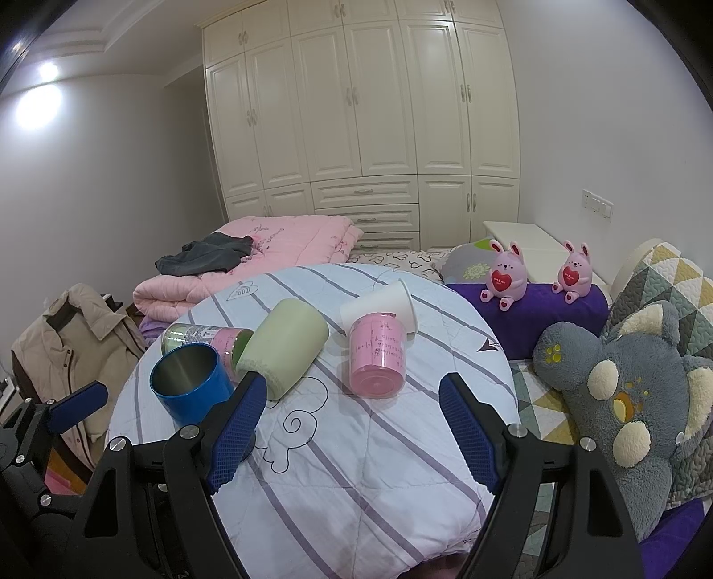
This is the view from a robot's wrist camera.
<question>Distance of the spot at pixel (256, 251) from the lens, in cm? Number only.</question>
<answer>124.4</answer>
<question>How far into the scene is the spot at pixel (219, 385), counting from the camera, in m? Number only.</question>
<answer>0.187</answer>
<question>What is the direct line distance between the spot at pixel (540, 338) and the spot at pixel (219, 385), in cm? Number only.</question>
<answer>75.1</answer>
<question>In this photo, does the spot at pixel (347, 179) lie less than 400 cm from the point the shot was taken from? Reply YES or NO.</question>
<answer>YES.</answer>
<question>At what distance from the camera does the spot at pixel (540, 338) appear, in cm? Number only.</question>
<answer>61.9</answer>
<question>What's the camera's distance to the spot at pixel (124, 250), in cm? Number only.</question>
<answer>195.4</answer>
